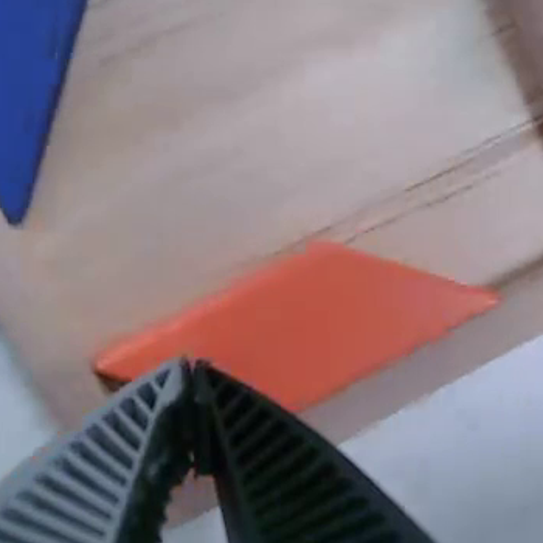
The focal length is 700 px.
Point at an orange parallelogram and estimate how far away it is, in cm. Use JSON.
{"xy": [301, 328], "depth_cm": 12.9}
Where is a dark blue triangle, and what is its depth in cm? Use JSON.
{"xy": [0, 25], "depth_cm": 11.7}
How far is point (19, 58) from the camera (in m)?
0.118
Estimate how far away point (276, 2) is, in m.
0.125
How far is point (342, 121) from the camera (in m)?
0.128
